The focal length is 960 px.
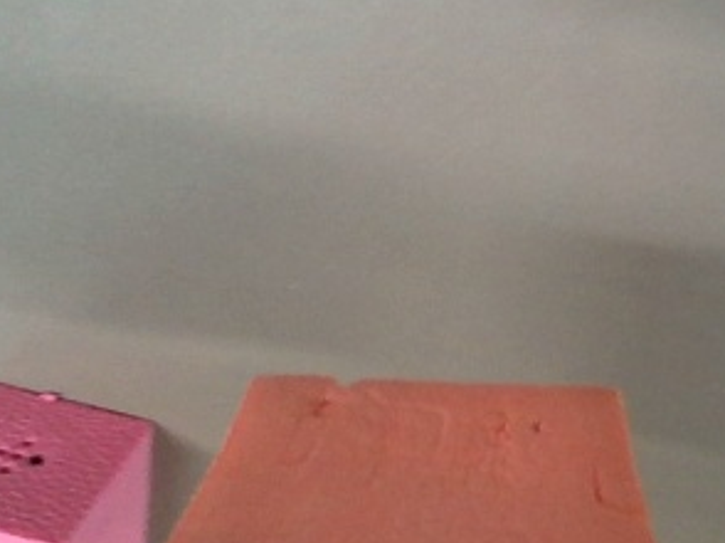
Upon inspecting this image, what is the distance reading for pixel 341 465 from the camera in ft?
0.455

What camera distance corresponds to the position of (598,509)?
0.414 feet

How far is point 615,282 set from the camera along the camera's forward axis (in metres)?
0.268

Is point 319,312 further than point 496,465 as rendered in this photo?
Yes

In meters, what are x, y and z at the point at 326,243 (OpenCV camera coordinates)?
(-0.010, -0.009, 0.283)

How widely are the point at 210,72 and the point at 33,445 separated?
0.422ft

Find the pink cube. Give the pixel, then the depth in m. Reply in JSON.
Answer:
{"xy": [3, 534], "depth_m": 0.277}

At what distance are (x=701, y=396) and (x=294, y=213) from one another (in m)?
0.132

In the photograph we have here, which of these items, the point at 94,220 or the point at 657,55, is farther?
the point at 94,220

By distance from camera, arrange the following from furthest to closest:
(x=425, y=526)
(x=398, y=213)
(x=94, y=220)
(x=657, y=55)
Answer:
1. (x=94, y=220)
2. (x=398, y=213)
3. (x=657, y=55)
4. (x=425, y=526)

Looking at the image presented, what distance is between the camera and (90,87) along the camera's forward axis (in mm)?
277

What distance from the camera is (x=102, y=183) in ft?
0.952

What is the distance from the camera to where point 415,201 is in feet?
0.889

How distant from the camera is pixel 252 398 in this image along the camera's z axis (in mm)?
158

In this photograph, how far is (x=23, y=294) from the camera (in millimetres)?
313

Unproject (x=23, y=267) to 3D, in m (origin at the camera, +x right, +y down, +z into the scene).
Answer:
(-0.103, -0.002, 0.309)

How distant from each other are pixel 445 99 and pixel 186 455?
151mm

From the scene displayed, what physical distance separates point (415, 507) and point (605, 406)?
0.041 metres
